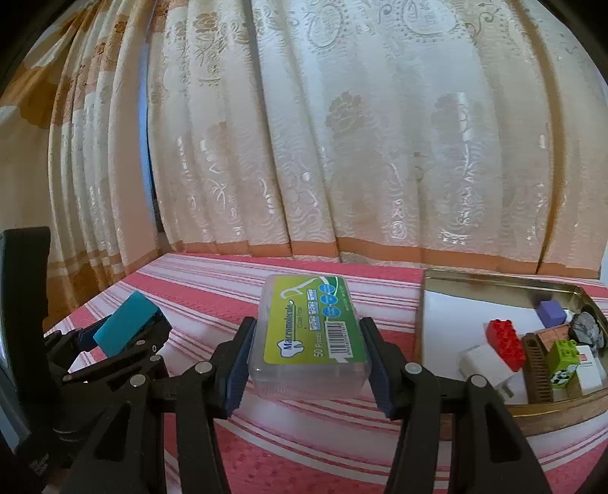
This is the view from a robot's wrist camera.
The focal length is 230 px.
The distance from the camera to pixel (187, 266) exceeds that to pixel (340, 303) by 14.4 inches.
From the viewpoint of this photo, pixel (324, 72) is 12.4 inches away.
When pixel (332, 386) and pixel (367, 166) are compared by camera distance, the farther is pixel (367, 166).
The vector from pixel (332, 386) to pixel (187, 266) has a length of 19.2 inches.
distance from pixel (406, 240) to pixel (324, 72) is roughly 13.3 inches
